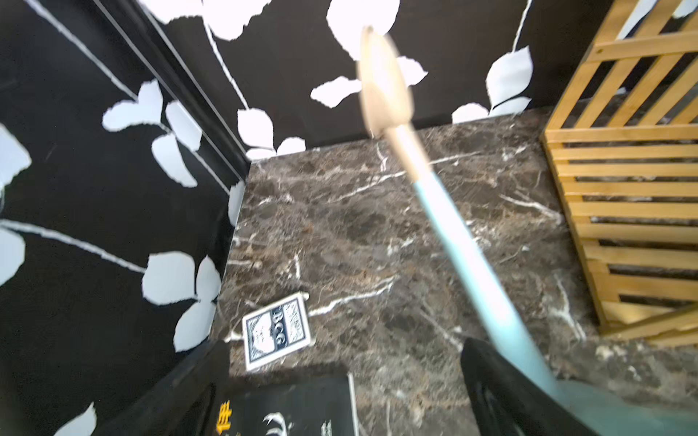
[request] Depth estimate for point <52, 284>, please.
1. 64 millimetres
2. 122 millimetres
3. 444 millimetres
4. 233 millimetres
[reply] 4.
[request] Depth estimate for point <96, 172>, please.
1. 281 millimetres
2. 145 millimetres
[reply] 1.
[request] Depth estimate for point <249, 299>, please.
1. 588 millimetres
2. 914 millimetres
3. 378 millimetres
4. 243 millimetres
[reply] 3.
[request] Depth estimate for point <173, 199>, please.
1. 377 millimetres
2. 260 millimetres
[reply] 1.
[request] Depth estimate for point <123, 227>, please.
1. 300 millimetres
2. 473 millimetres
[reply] 1.
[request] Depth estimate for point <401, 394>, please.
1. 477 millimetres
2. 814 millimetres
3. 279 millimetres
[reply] 3.
